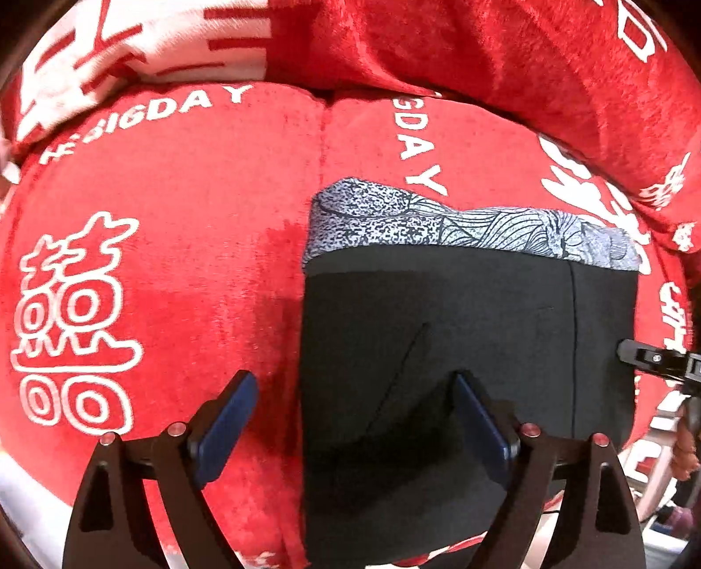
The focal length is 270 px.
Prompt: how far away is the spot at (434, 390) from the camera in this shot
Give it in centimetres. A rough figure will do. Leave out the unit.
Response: 11

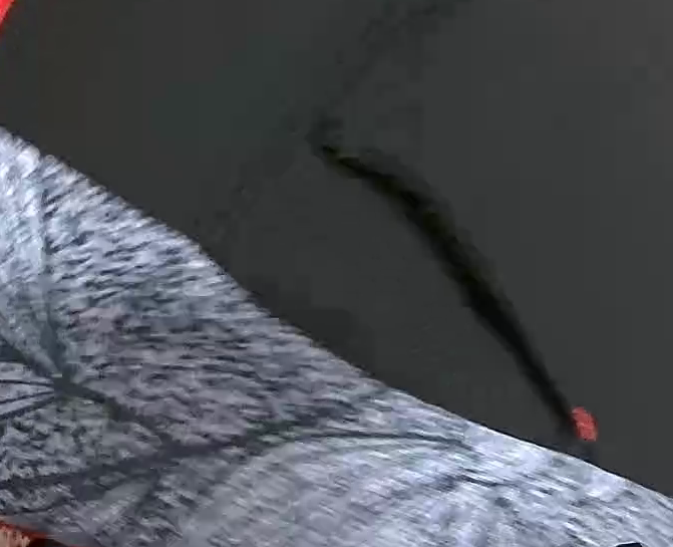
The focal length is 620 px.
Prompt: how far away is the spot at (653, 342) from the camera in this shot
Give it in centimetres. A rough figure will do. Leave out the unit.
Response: 14

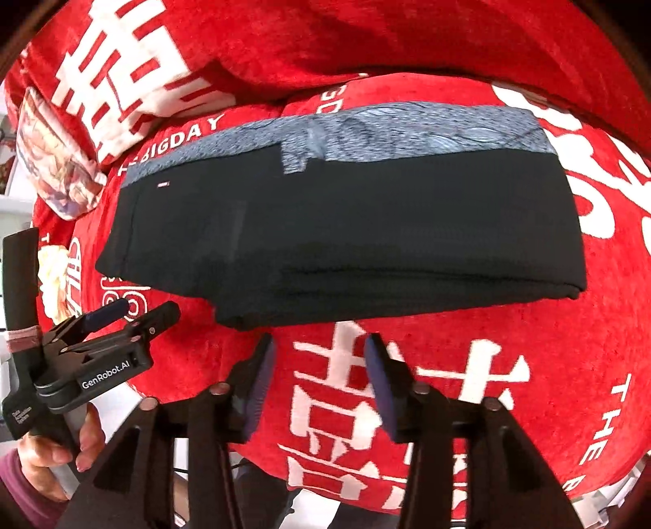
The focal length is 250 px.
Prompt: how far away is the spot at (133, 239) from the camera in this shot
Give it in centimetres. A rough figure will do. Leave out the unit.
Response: 27

